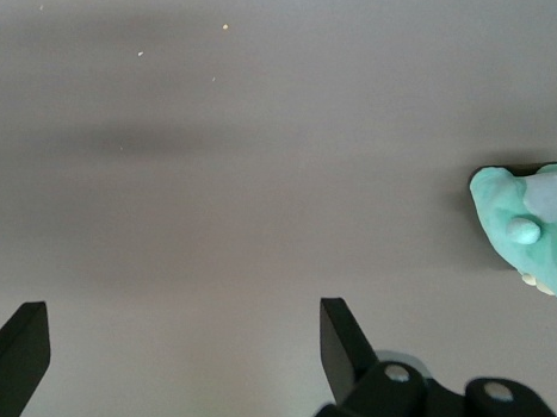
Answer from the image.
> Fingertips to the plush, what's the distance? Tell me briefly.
It measures 35.4 centimeters.
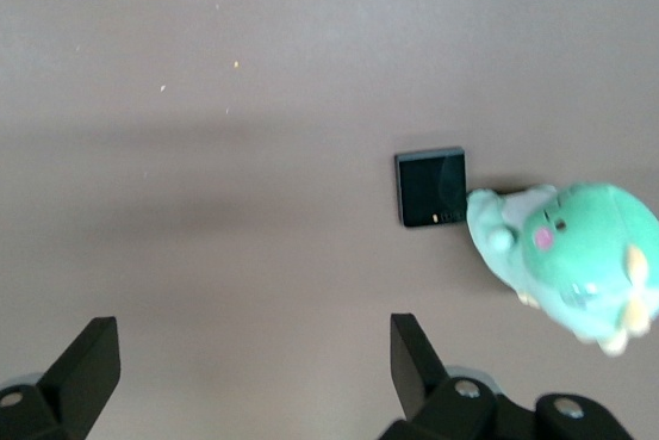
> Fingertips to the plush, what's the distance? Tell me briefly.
It measures 29.2 centimeters.
